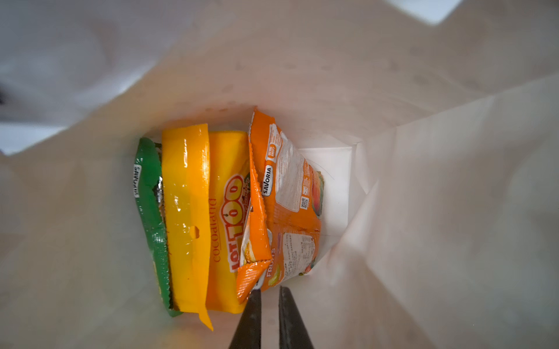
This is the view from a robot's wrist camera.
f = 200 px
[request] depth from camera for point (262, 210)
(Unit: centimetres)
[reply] 12.8 centimetres
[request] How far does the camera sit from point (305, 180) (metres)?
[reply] 0.201 metres
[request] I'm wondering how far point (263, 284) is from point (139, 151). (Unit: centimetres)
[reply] 13.1 centimetres
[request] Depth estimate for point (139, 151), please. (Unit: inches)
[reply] 5.9 inches
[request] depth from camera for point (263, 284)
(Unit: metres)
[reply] 0.133 metres
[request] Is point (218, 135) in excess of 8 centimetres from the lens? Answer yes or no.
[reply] yes
